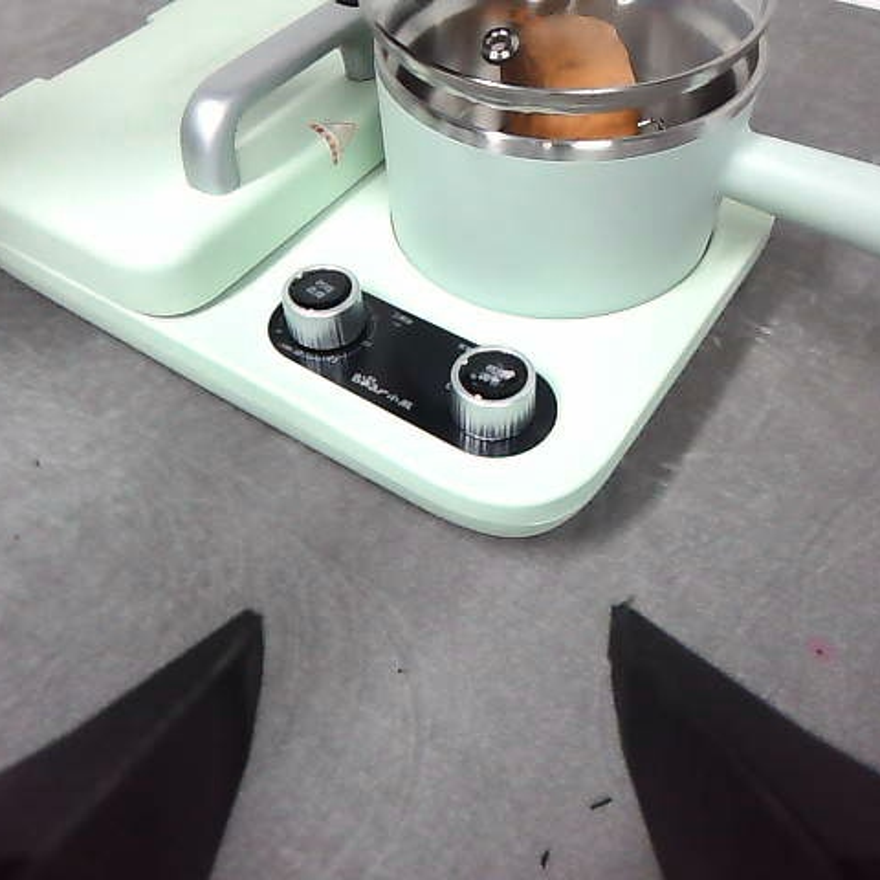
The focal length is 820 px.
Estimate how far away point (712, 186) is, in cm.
33.0
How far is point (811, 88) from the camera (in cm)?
56.2
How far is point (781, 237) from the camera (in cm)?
47.0
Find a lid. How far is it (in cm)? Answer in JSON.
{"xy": [525, 55], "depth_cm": 34.7}
